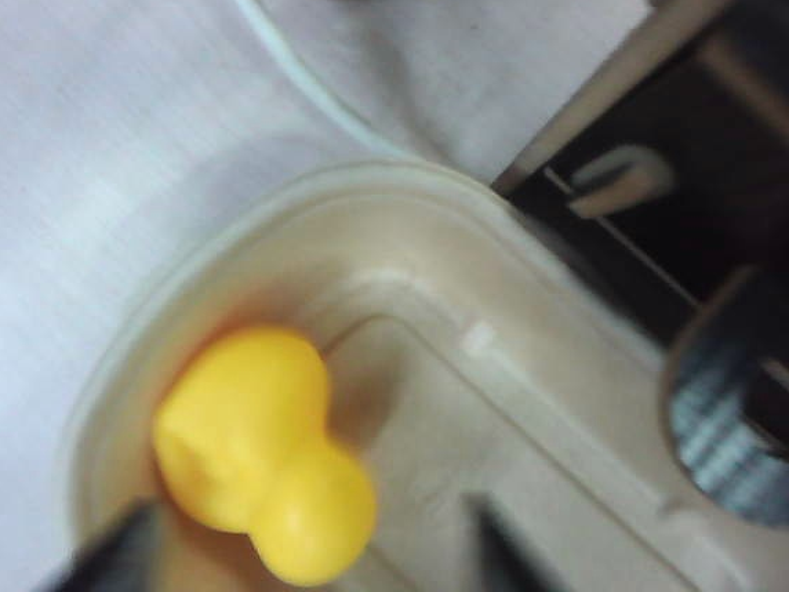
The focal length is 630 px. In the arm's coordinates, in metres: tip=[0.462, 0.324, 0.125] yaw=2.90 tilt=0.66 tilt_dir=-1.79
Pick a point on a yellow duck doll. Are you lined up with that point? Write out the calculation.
Yellow duck doll: at (262, 447)
Where the gripper would land if it went straight down: (342, 454)
Offset right in the image: about -0.017 m
Offset up in the image: about 0.002 m
Image right, in the arm's axes = (cos(yaw), sin(yaw)) = (cos(2.90), sin(2.90)) = (-0.971, 0.239)
Image up, in the arm's axes = (-sin(yaw), cos(yaw)) = (-0.239, -0.971)
Move = offset right * image right + offset up * image up = -0.017 * (-0.971, 0.239) + 0.002 * (-0.239, -0.971) = (0.016, -0.006) m
New position = tip + move = (0.462, 0.324) + (0.016, -0.006) = (0.478, 0.318) m
Distance to move = sqrt(0.016^2 + (-0.006)^2) = 0.017 m
Lined up (within 0.02 m)? 0.017 < 0.02, so yes
